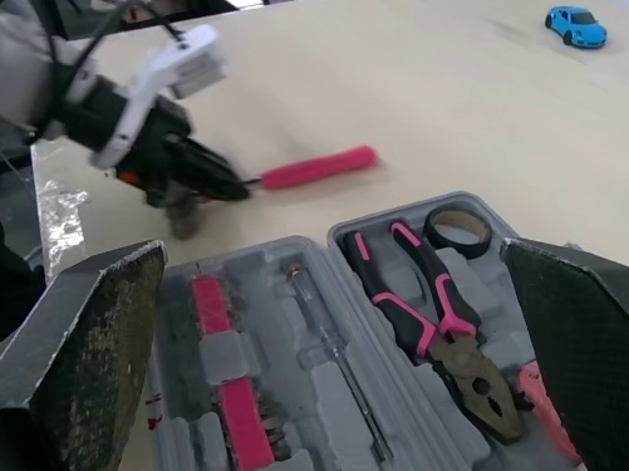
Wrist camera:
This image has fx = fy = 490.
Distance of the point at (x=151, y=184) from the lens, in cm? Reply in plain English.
34.9cm or so.
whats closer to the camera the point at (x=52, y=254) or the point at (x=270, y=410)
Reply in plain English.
That would be the point at (x=270, y=410).
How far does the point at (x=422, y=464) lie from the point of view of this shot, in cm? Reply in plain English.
About 22.9cm from the camera.
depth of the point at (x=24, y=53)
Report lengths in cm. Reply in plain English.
27.9cm, roughly.
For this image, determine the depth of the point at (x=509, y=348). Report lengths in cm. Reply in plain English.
27.5cm from the camera.
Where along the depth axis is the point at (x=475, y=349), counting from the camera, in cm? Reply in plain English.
I'd say 26.9cm.
